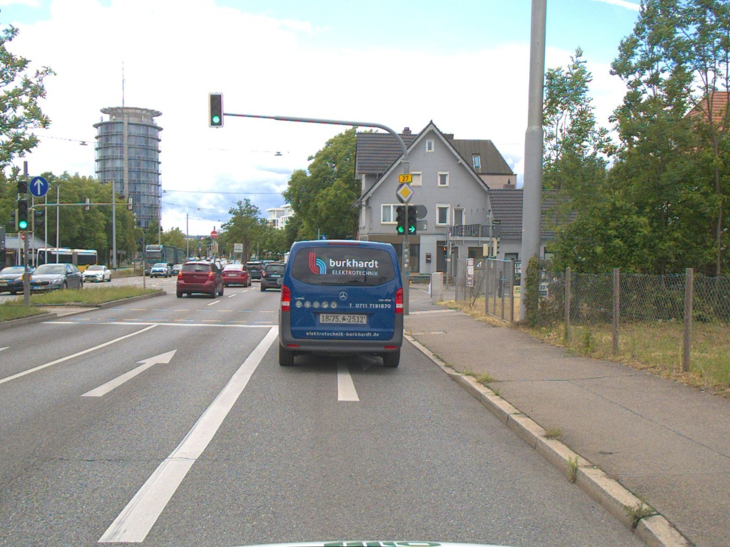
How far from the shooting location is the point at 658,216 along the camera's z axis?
1598 cm

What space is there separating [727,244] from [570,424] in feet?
34.8

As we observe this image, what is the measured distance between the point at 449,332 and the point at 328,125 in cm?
860

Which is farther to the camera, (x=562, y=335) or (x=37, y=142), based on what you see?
(x=37, y=142)

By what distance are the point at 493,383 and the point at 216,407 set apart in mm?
3406

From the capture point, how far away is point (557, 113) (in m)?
16.0

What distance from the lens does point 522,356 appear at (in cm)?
1197

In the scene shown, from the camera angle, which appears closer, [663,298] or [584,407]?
[584,407]

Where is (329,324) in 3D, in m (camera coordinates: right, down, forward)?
(-0.49, 0.68, 10.22)

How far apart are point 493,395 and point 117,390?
4443 mm

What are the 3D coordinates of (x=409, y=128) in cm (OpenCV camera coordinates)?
(393, -1218, 6489)

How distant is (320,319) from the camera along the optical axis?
403 inches

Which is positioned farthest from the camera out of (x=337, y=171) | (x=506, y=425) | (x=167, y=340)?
(x=337, y=171)

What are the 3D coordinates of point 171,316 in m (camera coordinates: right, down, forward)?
(-5.59, 1.19, 21.15)

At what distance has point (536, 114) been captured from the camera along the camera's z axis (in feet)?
52.5

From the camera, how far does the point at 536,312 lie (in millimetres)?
15758

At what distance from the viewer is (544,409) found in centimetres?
750

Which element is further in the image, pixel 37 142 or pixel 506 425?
pixel 37 142

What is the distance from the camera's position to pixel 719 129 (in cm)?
1616

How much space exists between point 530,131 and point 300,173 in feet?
199

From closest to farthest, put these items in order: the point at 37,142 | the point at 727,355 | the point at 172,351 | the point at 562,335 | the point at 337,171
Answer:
1. the point at 727,355
2. the point at 172,351
3. the point at 562,335
4. the point at 37,142
5. the point at 337,171

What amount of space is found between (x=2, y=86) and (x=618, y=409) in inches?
640

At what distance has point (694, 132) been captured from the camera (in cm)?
1528
